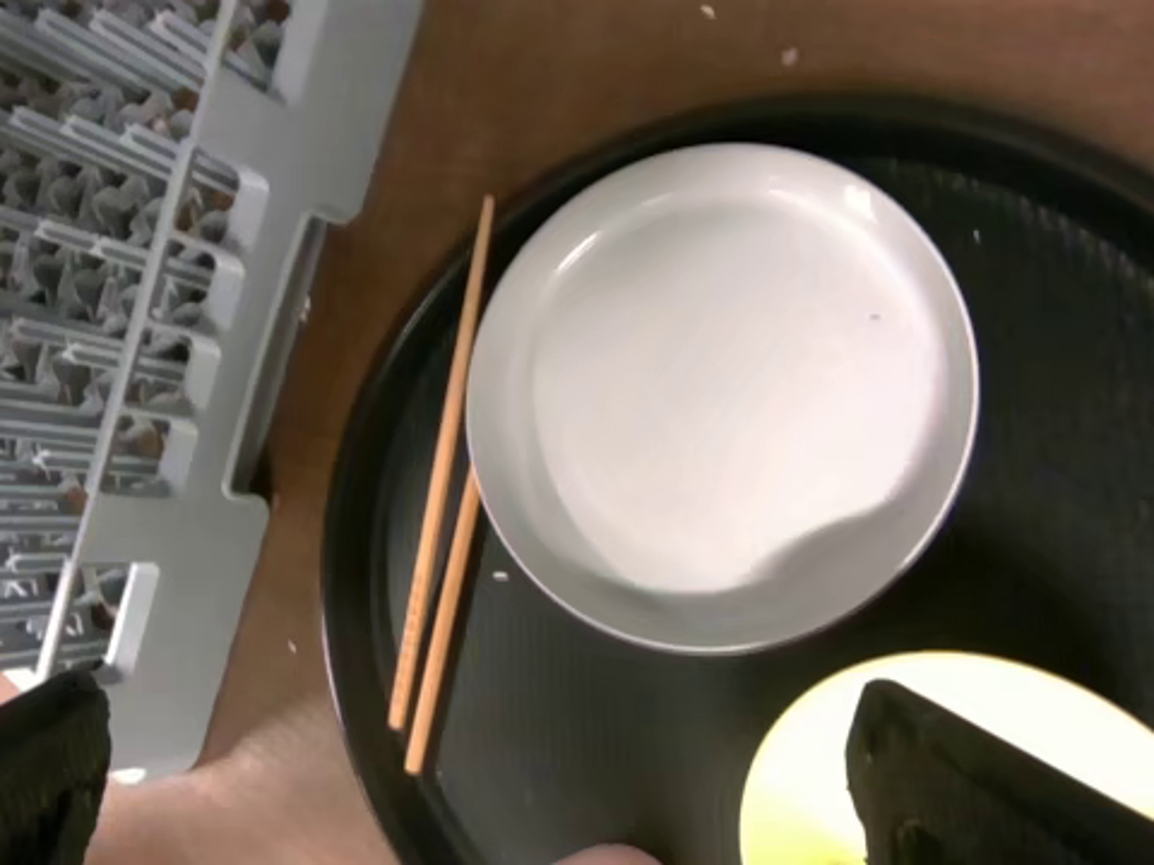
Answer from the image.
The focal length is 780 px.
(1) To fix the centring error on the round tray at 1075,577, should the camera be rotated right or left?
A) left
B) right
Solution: B
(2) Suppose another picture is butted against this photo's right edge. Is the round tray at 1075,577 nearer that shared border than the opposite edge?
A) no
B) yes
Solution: B
